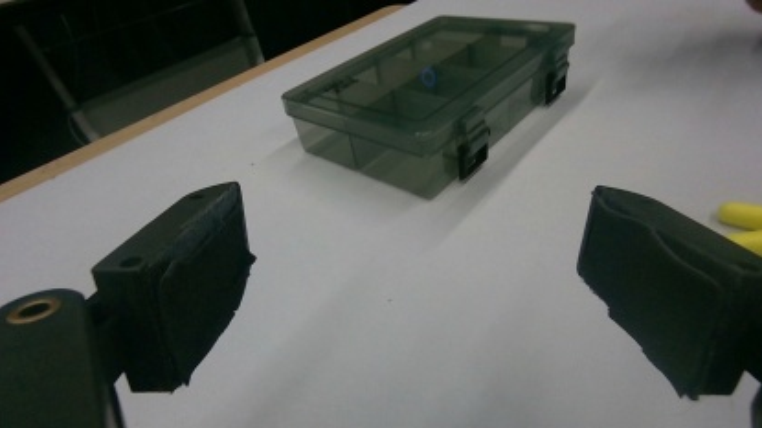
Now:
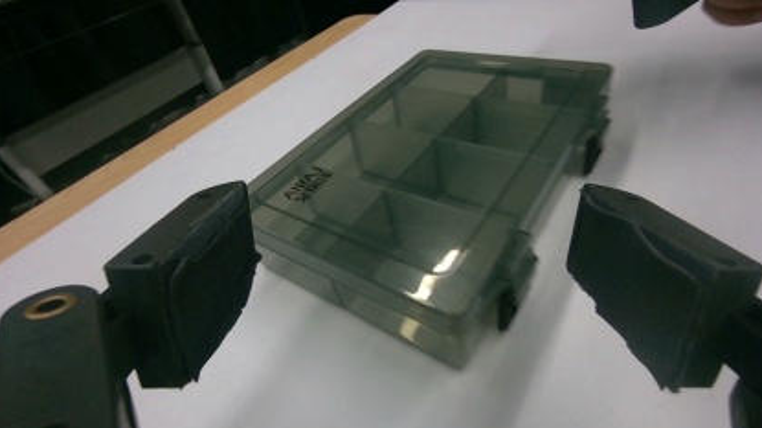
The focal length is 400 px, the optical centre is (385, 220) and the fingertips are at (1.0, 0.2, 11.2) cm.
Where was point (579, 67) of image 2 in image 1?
[550, 24]
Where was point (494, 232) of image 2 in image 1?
[456, 106]
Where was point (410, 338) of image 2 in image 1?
[400, 182]
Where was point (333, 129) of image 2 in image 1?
[363, 59]
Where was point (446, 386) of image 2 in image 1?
[419, 208]
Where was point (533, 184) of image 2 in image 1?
[490, 84]
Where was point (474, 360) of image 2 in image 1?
[441, 195]
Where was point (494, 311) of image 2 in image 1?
[456, 163]
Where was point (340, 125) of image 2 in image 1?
[369, 57]
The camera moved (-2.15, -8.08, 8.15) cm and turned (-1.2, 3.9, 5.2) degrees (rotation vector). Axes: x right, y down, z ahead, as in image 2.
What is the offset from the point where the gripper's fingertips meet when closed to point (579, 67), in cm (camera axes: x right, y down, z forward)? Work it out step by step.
Same point in image 1: (550, 24)
Lens distortion: small
Without the rotation = (550, 24) rotated by (1.2, -3.9, -5.2) degrees = (502, 6)
Disparity in x = 502 − 579 = -77 px
Pixels from centre = 502 − 385 = 117 px
Depth = (focal length × move right − pixels from centre × move ahead) / disparity = (400 × (-2.15) − 117 × 8.15) / (-77) = (-860 − 953.55) / (-77) = -1813.55 / (-77) = 23.6 cm
Right of the camera ≈ 11.5 cm
Down from the camera ≈ -9.1 cm
Offset = (right, down, depth) − fingertips = (11.5, -9.1, 23.6) − (1.0, 0.2, 11.2) = (10.5, -9.3, 12.4) cm
Between the fingers? no
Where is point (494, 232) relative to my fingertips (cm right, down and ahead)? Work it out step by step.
Same point in image 1: (456, 106)
Lens distortion: small
Without the rotation = (456, 106) rotated by (1.2, -3.9, -5.2) degrees = (418, 93)
Disparity in y = 93 − 232 = -139 px
Pixels from centre = 93 − 220 = -127 px
Depth = (focal length × move down − pixels from centre × move ahead) / disparity = (400 × (-8.08) − (-127) × 8.15) / (-139) = (-3232 − (-1035.05)) / (-139) = -2196.95 / (-139) = 15.8 cm
Right of the camera = (x − centre x) × depth / focal length = (494 − 385) × 15.8 / 400 = 4.3 cm
Down from the camera = (y − centre y) × depth / focal length = (232 − 220) × 15.8 / 400 = 0.5 cm
Offset = (right, down, depth) − fingertips = (4.3, 0.5, 15.8) − (1.0, 0.2, 11.2) = (3.3, 0.3, 4.6) cm
Between the fingers? no
